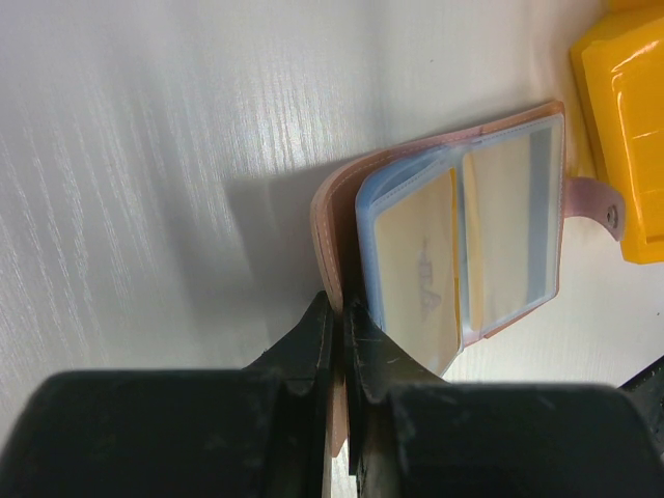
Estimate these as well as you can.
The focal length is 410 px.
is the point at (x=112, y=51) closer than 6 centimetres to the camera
no
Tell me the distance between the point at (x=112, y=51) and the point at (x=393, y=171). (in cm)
8.5
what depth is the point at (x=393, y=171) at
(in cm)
13.2
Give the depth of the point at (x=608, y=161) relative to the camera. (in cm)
19.1
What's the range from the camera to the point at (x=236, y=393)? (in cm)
3.3
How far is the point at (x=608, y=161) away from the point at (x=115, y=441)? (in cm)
22.4
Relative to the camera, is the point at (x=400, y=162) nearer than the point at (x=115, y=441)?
no
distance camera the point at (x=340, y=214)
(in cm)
12.6
